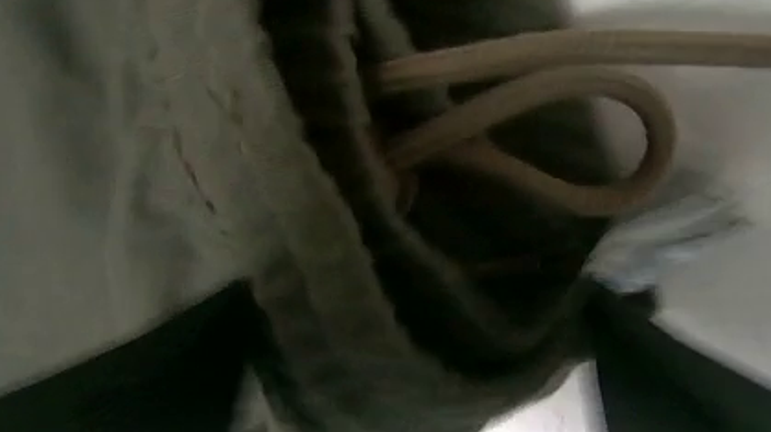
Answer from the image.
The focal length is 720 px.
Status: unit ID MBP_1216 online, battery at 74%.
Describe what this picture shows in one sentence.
A blurry close-up shows greyish-green fabric with a stitched edge and a tan cord looping out of its dark folds, with dark gripper fingers at the lower corners and a white surface on the right.
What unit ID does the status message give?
The unit ID is MBP_1216.
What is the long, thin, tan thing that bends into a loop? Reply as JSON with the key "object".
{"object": "cord"}
How far must the arm move sideways so the gripper is aligned with the spot at <46, 92>, in mm?
left 96
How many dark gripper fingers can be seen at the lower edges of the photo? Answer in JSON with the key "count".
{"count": 2}
